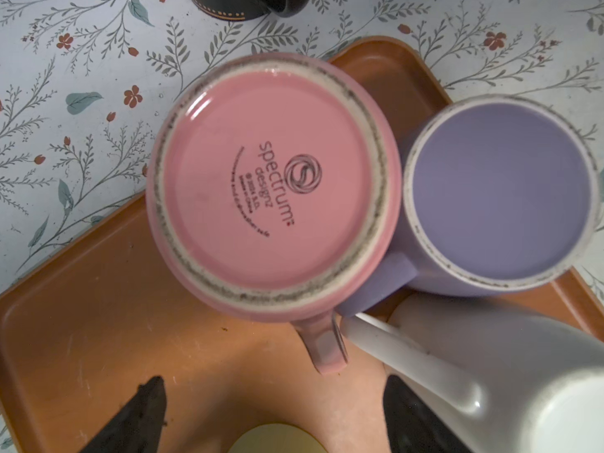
[INFO] distance, fingertips to the pink mug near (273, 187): 6.5 centimeters
